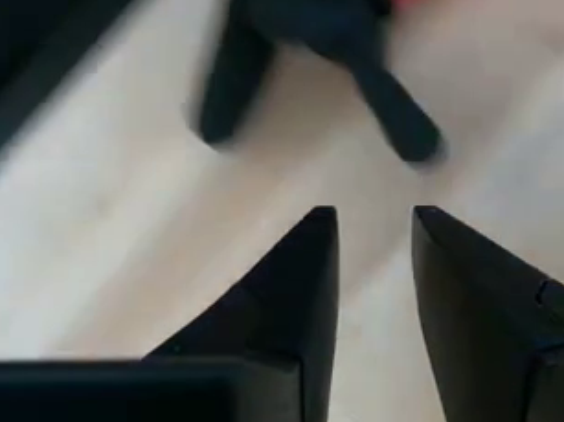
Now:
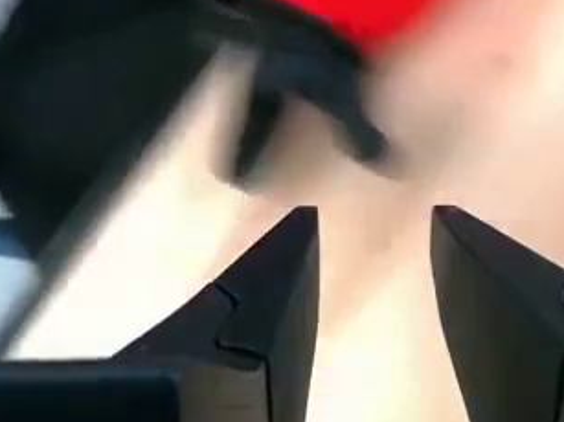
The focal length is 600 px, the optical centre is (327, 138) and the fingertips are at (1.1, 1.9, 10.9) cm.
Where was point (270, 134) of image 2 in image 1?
[261, 85]
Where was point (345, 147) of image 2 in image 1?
[354, 110]
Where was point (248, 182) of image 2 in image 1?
[228, 140]
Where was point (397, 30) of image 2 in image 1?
out of view
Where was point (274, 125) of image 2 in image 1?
[266, 74]
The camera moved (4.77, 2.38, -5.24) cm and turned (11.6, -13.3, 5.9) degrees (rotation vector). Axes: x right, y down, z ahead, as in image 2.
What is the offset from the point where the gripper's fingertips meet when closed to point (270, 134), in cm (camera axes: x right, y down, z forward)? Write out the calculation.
In image 1: (261, 85)
Lens distortion: small
Corrected for the turn = (261, 85) rotated by (-11.6, 13.3, -5.9) degrees = (402, 207)
Parallax in x = 402 − 270 = 132 px
Pixels from centre = 402 − 327 = 75 px
Depth = (focal length × move right − pixels from centre × move ahead) / parallax = (600 × 4.77 − 75 × (-5.24)) / 132 = (2862 − (-393)) / 132 = 3255 / 132 = 24.7 cm
Right of the camera = (x − centre x) × depth / focal length = (270 − 327) × 24.7 / 600 = -2.3 cm
Down from the camera = (y − centre y) × depth / focal length = (134 − 138) × 24.7 / 600 = -0.2 cm
From the fingertips = (right, down, depth) − fingertips = (-2.3, -0.2, 24.7) − (1.1, 1.9, 10.9) = (-3.4, -2.1, 13.8) cm
Between the fingers? no
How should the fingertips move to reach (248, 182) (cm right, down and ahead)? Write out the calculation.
In image 1: (228, 140)
Lens distortion: small
Corrected for the turn = (228, 140) rotated by (-11.6, 13.3, -5.9) degrees = (375, 266)
Parallax in x = 375 − 248 = 127 px
Pixels from centre = 375 − 327 = 48 px
Depth = (focal length × move right − pixels from centre × move ahead) / parallax = (600 × 4.77 − 48 × (-5.24)) / 127 = (2862 − (-251.52)) / 127 = 3113.52 / 127 = 24.5 cm
Right of the camera = (x − centre x) × depth / focal length = (248 − 327) × 24.5 / 600 = -3.2 cm
Down from the camera = (y − centre y) × depth / focal length = (182 − 138) × 24.5 / 600 = 1.8 cm
From the fingertips = (right, down, depth) − fingertips = (-3.2, 1.8, 24.5) − (1.1, 1.9, 10.9) = (-4.3, -0.1, 13.6) cm
Between the fingers? no
